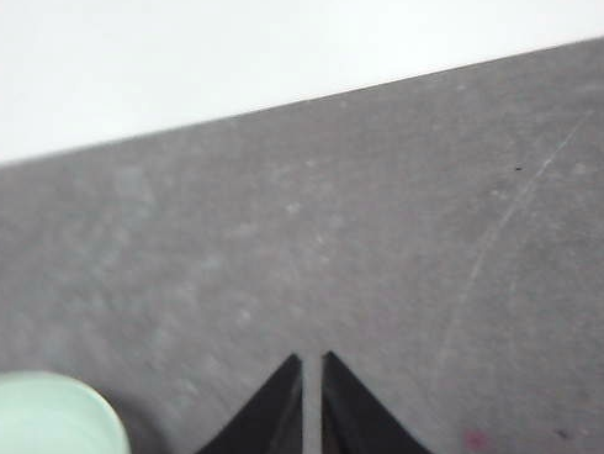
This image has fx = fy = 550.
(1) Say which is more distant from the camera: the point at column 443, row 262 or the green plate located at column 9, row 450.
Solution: point at column 443, row 262
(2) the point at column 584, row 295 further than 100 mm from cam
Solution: yes
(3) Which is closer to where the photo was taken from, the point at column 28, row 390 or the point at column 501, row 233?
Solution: point at column 28, row 390
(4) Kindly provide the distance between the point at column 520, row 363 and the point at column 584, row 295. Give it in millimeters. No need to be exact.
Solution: 64
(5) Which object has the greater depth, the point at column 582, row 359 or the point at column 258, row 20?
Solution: point at column 258, row 20
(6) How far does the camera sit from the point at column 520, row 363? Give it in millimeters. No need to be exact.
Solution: 279
